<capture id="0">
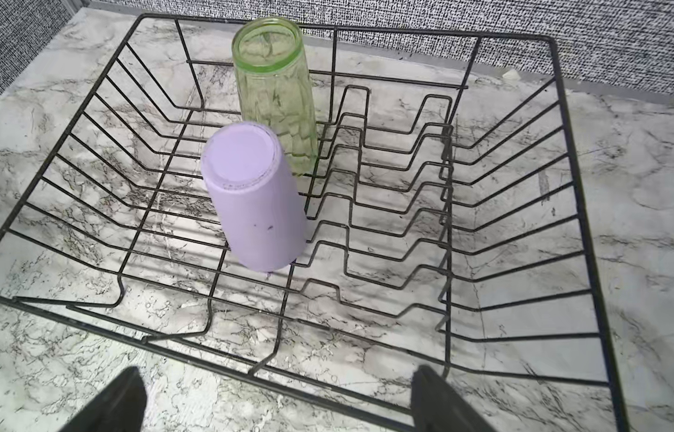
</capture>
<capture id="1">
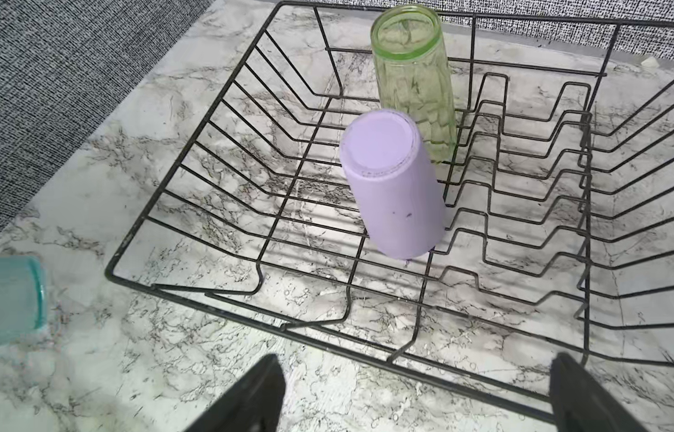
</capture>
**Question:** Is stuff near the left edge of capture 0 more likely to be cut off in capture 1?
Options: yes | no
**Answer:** no

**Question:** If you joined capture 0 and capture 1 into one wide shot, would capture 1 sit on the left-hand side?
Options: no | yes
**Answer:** yes

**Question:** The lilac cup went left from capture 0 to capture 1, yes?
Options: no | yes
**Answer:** no

